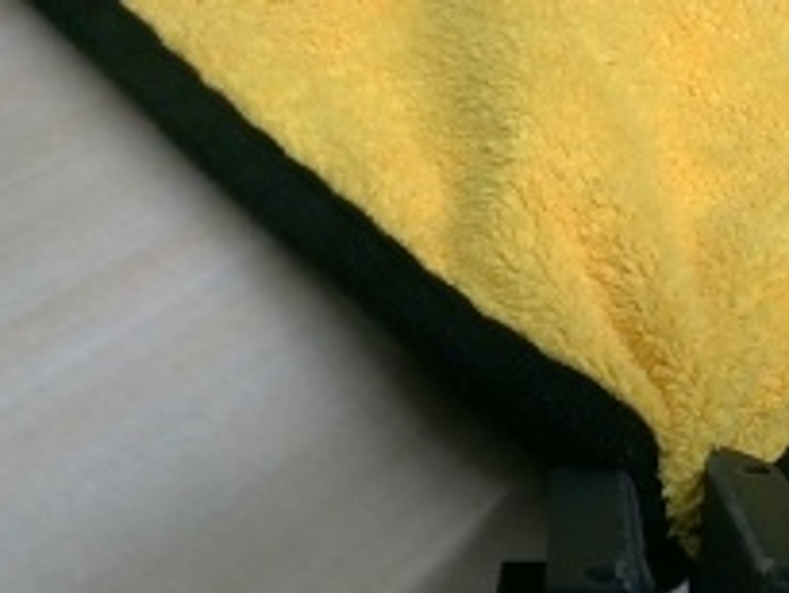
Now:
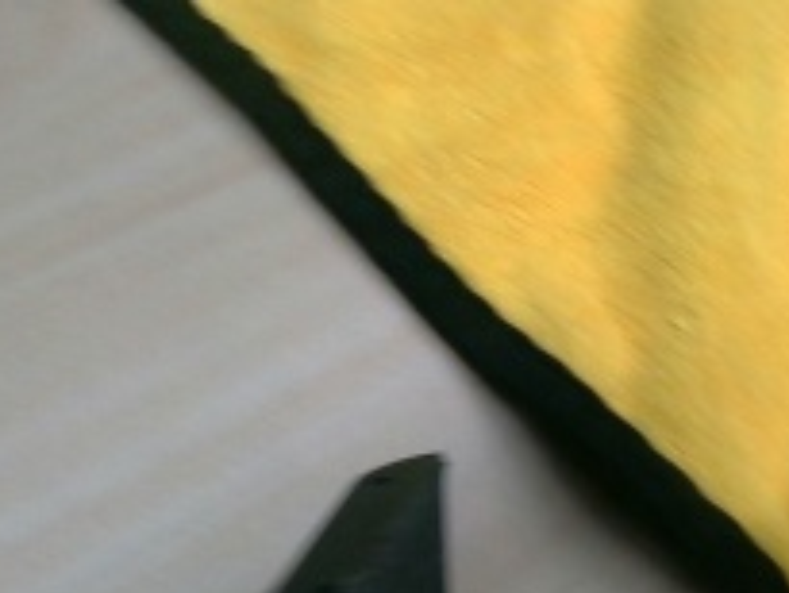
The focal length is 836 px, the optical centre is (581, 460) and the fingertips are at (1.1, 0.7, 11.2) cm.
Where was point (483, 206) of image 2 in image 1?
[275, 54]
